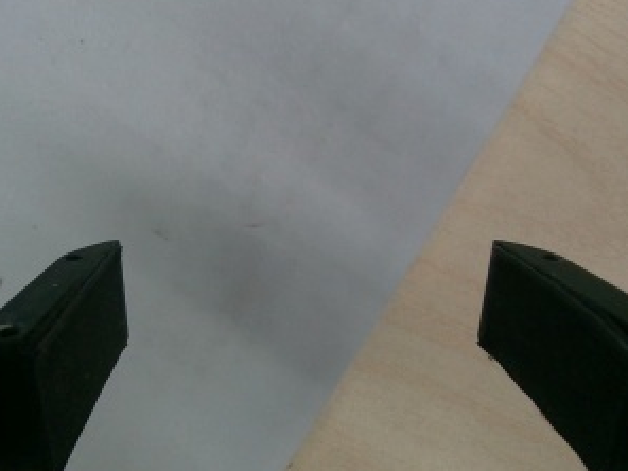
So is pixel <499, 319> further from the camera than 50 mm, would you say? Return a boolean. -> True
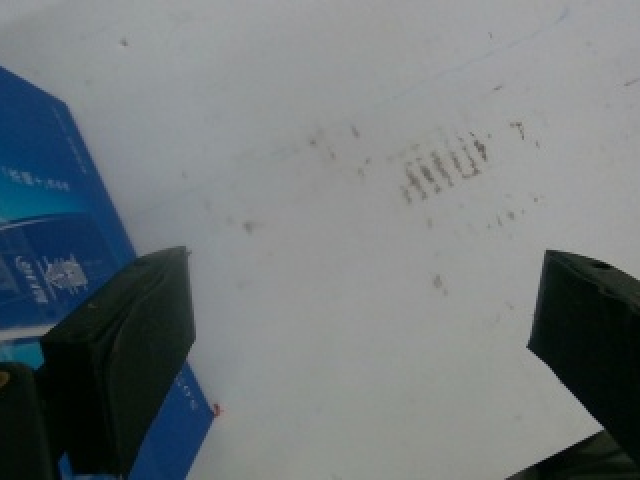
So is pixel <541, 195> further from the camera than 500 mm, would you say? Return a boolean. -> False
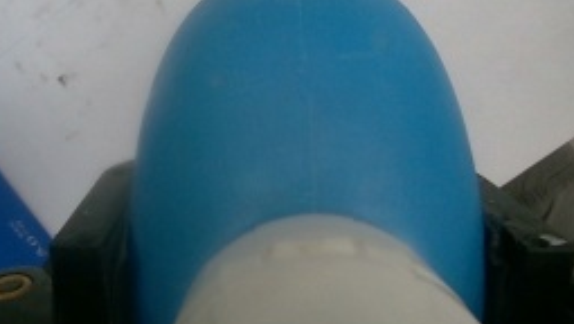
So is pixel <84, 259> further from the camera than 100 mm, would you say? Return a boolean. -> False
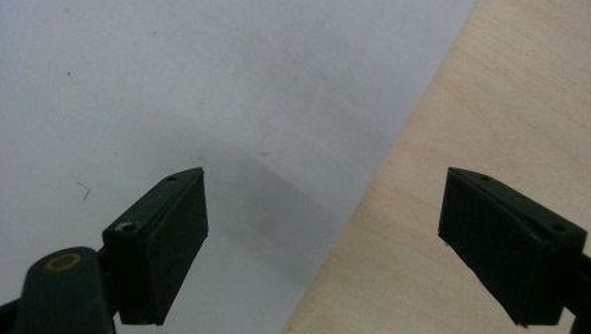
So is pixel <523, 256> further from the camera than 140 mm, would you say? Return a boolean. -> False
